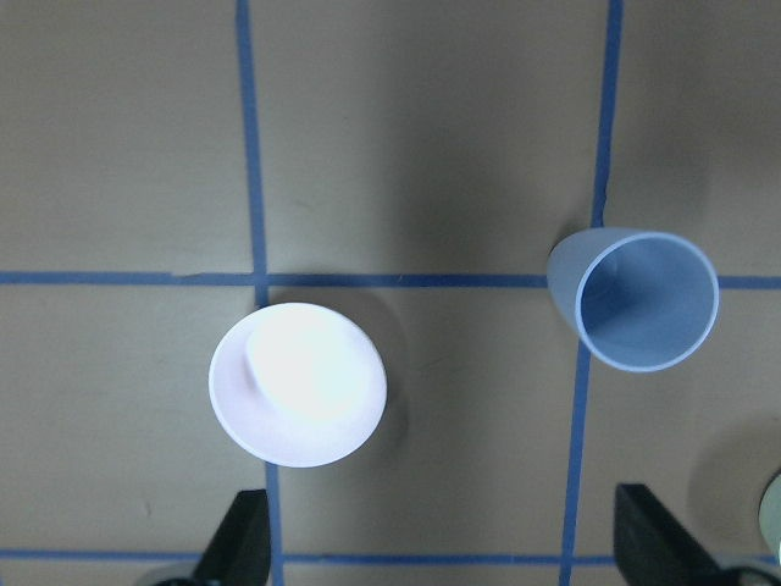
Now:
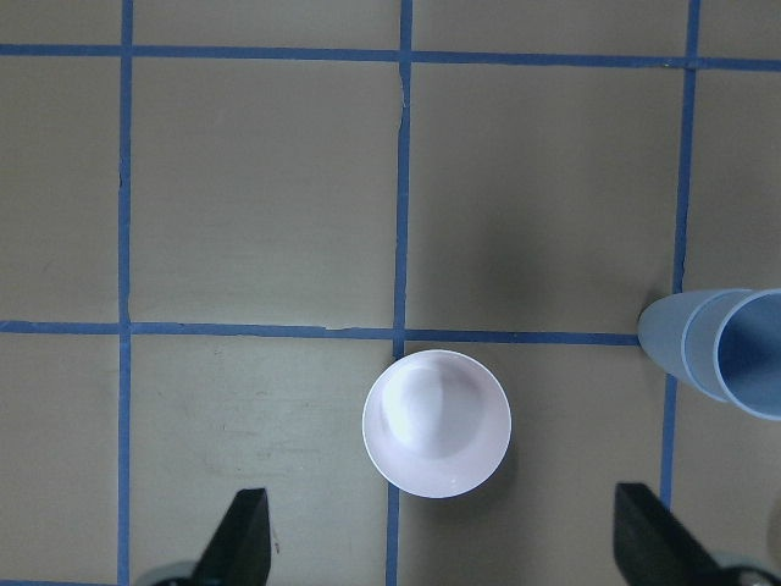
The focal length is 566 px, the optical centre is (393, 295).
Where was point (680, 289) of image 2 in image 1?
[600, 221]
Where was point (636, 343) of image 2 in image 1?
[544, 285]
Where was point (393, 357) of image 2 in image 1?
[255, 306]
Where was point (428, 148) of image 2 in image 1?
[282, 40]
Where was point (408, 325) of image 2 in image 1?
[271, 269]
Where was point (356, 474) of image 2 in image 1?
[226, 435]
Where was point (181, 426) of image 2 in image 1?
[20, 387]
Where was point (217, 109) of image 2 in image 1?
out of view
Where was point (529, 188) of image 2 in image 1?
[413, 93]
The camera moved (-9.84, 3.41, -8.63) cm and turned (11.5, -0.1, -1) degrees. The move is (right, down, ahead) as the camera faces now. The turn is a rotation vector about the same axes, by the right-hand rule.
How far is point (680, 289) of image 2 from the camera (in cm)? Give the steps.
In image 1: (600, 221)
Lens distortion: small
Corrected for the turn = (600, 221) rotated by (-11.5, 0.1, 1) degrees = (600, 339)
Disparity in x = 600 − 680 = -80 px
Pixels from centre = 600 − 393 = 207 px
Depth = (focal length × move right − pixels from centre × move ahead) ÷ disparity = (566 × (-9.84) − 207 × (-8.63)) ÷ (-80) = (-5569.44 − (-1786.41)) ÷ (-80) = -3783.03 ÷ (-80) = 47.3 cm
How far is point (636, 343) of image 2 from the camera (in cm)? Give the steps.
In image 1: (544, 285)
Lens distortion: small
Corrected for the turn = (544, 285) rotated by (-11.5, 0.1, 1) degrees = (547, 403)
Disparity in x = 547 − 636 = -89 px
Pixels from centre = 547 − 393 = 154 px
Depth = (focal length × move right − pixels from centre × move ahead) ÷ disparity = (566 × (-9.84) − 154 × (-8.63)) ÷ (-89) = (-5569.44 − (-1329.02)) ÷ (-89) = -4240.42 ÷ (-89) = 47.6 cm
